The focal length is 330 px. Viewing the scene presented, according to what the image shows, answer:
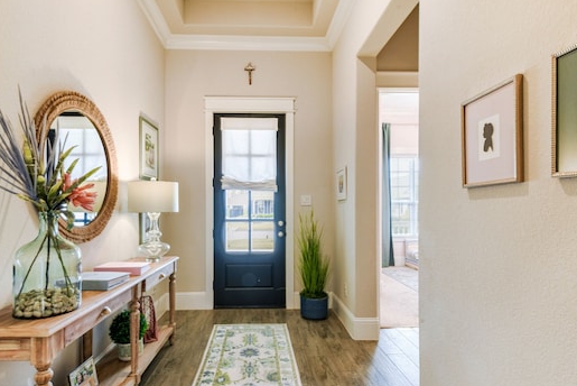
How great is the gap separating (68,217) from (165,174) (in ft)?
7.62

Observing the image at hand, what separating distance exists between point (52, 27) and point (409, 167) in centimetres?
635

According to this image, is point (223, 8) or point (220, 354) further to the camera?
point (223, 8)

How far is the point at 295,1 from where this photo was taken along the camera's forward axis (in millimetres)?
3655

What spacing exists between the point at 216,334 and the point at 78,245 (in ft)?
4.98

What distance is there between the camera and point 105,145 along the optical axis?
2227 mm

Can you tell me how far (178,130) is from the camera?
12.2ft

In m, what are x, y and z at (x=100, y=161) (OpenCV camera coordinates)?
(-1.28, -0.21, 2.18)

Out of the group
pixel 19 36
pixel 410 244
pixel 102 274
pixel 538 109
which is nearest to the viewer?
pixel 538 109

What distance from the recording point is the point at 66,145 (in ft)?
6.00

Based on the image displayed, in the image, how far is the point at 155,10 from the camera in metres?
3.17

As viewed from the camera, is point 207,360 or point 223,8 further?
point 223,8

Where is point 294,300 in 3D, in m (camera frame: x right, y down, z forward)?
(0.06, 1.23, 3.73)

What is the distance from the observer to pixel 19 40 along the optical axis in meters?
1.46

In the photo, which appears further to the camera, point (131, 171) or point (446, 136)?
point (131, 171)

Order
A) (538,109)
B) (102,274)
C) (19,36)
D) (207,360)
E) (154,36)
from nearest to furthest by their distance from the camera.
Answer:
(538,109) < (19,36) < (102,274) < (207,360) < (154,36)

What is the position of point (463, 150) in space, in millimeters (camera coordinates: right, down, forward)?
(725, -172, 1427)

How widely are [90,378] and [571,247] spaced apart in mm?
2040

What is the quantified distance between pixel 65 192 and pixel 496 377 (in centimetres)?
180

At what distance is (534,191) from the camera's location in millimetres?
1068

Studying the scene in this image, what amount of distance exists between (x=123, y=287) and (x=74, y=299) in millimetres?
422

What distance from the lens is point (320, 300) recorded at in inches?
132

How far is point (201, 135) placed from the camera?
375 cm
